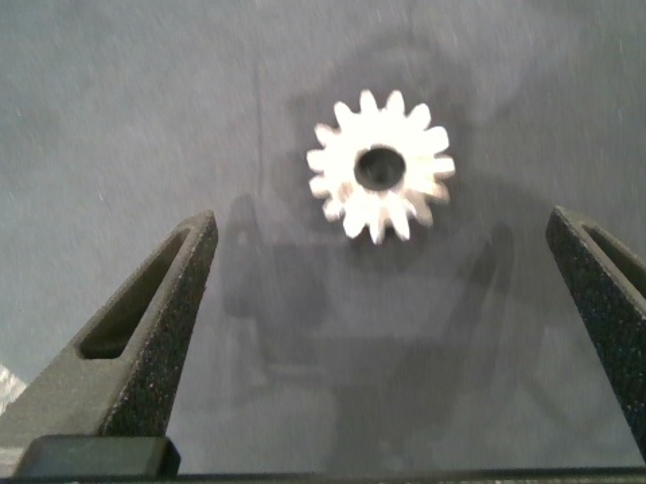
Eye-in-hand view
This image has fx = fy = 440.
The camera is 15.1 centimetres above the tabletop.
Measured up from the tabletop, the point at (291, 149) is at 0.0 centimetres.
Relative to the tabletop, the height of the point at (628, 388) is 6.8 centimetres.
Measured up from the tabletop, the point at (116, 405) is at 9.8 centimetres.
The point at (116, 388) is 9.5 centimetres above the tabletop.
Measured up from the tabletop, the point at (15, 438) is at 10.5 centimetres.
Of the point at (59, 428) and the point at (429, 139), the point at (59, 428) is higher.
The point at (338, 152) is 2.5 centimetres above the tabletop.
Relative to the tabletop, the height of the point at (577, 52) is 0.0 centimetres.
